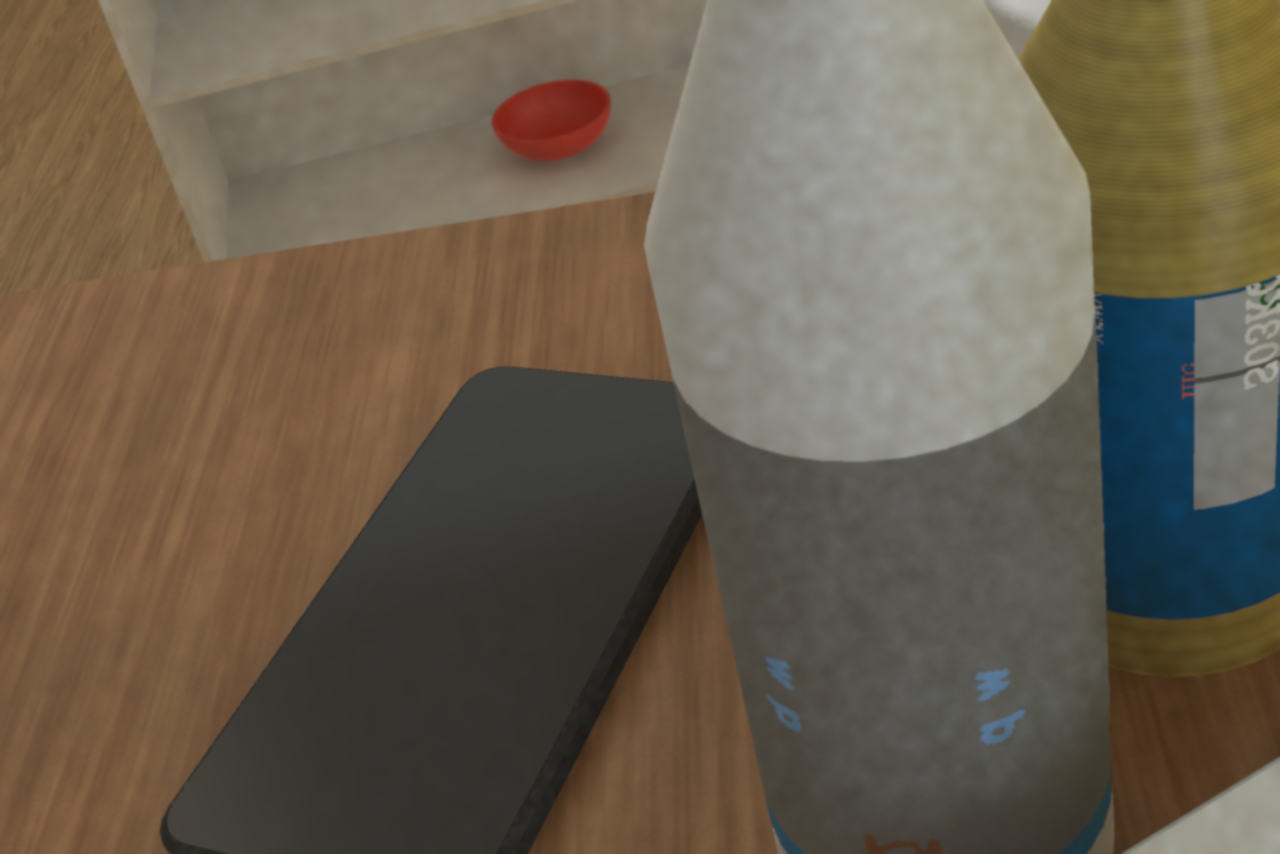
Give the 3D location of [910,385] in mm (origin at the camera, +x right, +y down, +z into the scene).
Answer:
(32, -5, 216)

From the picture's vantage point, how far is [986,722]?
25.5 centimetres

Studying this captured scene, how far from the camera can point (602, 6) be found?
1.513 meters

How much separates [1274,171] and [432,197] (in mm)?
1233

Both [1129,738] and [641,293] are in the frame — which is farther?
[641,293]

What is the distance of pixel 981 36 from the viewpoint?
211 mm

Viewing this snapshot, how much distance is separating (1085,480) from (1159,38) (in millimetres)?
69

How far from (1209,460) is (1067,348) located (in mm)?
83

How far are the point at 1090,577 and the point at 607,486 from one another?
0.152 m

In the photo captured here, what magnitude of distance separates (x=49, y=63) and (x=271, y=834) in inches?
82.87

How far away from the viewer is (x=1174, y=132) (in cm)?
26.7

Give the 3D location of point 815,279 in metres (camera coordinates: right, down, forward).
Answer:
(0.021, -0.017, 0.212)

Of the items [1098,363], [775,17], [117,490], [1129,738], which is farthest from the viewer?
[117,490]

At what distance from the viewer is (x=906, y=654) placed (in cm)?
24.5

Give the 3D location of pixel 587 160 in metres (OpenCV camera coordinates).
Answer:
(-0.042, -0.216, 1.464)

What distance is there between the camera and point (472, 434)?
1.354 feet

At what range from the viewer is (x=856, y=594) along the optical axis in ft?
0.785

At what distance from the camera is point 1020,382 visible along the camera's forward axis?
0.728ft

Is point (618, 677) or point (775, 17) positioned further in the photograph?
point (618, 677)

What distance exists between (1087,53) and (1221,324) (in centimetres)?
4.7

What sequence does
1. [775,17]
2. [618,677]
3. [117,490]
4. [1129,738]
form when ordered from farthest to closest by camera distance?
[117,490] → [618,677] → [1129,738] → [775,17]

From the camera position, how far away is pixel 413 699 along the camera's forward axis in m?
0.351
